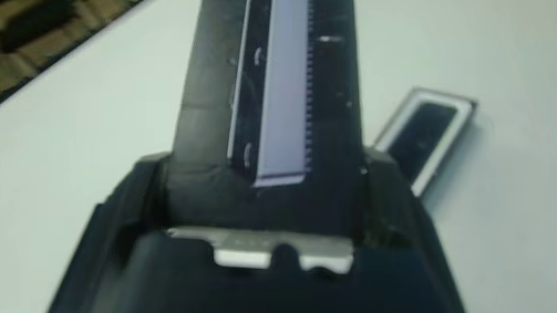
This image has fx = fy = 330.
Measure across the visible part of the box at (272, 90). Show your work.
Actual span ≈ 5.7 cm
Edge pixels: (185, 85), (358, 95)
Apparent span = √((358 - 185)² + (95 - 85)²) = 173 px
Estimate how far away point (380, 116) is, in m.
0.288
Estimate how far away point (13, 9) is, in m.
2.134
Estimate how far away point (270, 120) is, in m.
0.102
